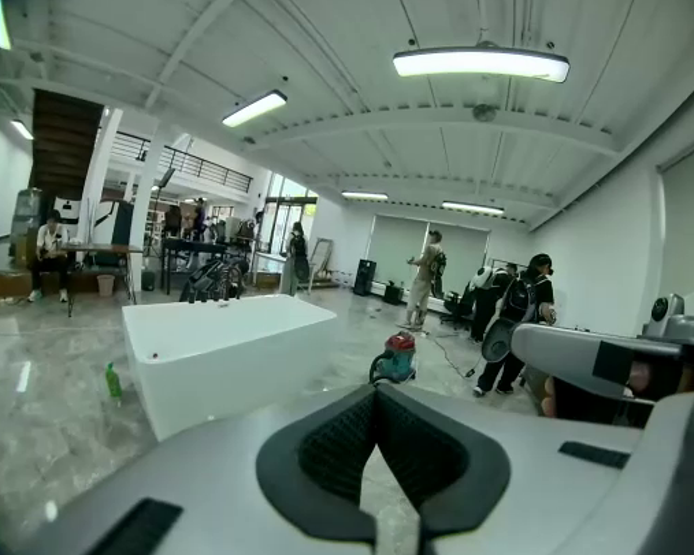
Estimate, in the real 3D scene, the distance from point (557, 250) to point (456, 310). Reply in plain English.
About 2.63 meters apart.
Of point (407, 371) and point (456, 310), is the latter farther from the camera?
yes
How far does point (258, 108) lie from the point of view of this shot? Reply in plain English.
It's 2.01 meters away.
